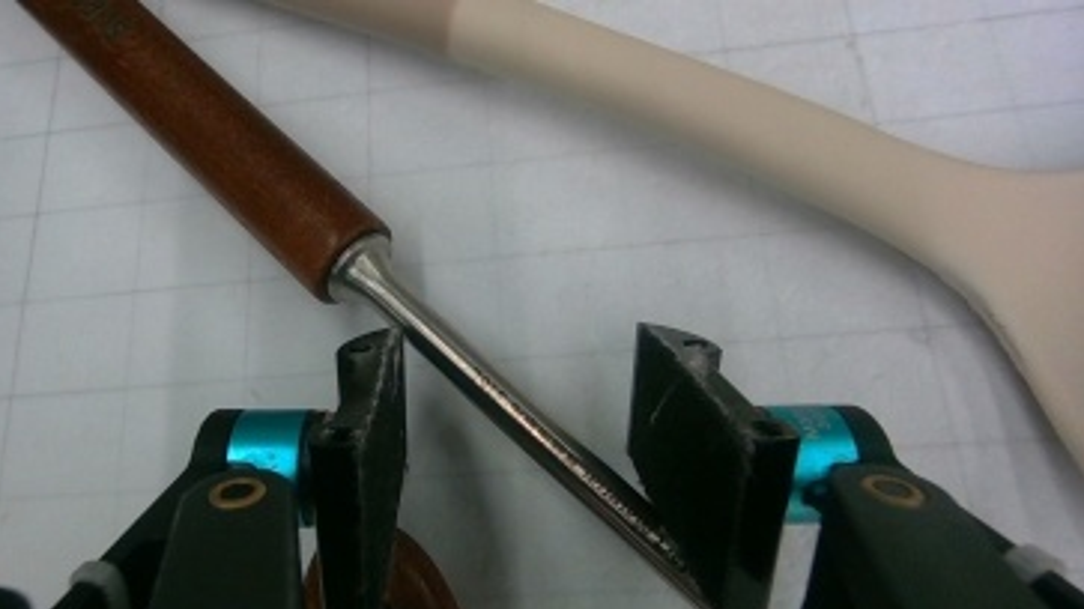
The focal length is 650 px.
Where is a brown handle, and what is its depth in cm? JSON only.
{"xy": [270, 186], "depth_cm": 10.8}
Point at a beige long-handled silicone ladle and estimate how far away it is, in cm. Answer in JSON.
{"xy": [983, 222], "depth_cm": 10.0}
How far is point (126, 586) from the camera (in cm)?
6.5
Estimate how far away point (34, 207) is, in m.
0.137
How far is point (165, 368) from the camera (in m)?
0.123
